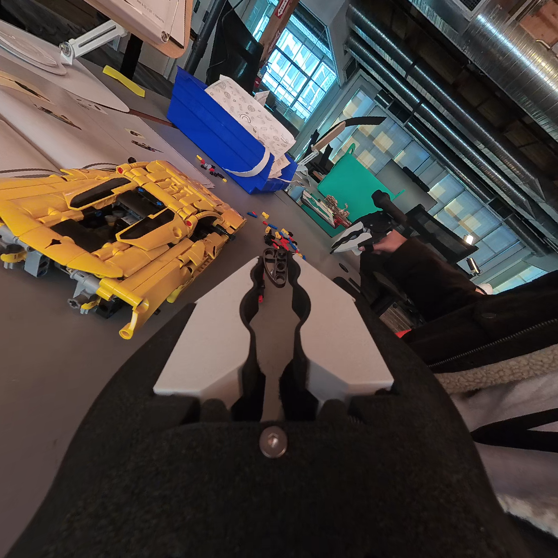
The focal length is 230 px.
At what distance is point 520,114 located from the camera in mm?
3572

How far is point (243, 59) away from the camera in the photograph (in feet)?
4.18

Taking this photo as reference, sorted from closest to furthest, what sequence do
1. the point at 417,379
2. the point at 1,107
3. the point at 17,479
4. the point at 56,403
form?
the point at 417,379, the point at 17,479, the point at 56,403, the point at 1,107

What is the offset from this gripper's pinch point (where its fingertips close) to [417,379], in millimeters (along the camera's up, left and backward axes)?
(-43, -39, 86)

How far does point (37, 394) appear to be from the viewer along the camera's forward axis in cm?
12.0

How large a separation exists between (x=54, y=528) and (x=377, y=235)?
0.64 m

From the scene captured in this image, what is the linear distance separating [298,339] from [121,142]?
400 millimetres

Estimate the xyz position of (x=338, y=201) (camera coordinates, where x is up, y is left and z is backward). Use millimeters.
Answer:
(459, -354, -1393)

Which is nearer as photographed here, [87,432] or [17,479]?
[87,432]

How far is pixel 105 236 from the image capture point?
169 millimetres

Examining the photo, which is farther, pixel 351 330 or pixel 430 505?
pixel 351 330

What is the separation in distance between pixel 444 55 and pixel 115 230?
5.93m

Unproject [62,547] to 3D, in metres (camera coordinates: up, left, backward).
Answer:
(-0.043, 0.035, -0.037)

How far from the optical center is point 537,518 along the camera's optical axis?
0.17m

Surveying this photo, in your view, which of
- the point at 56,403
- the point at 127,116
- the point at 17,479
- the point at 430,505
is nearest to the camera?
the point at 430,505

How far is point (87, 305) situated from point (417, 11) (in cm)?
566.8

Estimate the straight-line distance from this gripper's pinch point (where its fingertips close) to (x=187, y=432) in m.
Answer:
0.11

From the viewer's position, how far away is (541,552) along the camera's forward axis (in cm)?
15.6

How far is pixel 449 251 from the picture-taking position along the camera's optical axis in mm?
1112

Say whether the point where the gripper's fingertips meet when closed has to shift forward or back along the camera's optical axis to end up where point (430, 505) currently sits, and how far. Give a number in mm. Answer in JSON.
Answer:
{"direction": "back", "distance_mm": 111}

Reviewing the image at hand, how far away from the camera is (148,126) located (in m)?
0.44

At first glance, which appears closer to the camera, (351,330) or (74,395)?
(351,330)

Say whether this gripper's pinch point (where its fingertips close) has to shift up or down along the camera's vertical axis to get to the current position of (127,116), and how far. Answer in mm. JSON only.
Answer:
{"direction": "up", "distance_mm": 271}

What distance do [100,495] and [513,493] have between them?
313 millimetres

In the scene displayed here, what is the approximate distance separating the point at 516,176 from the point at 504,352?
240.70 inches

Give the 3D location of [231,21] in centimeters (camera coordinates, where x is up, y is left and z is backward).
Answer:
(119.1, 21.8, -108.2)

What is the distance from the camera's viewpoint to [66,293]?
160 millimetres
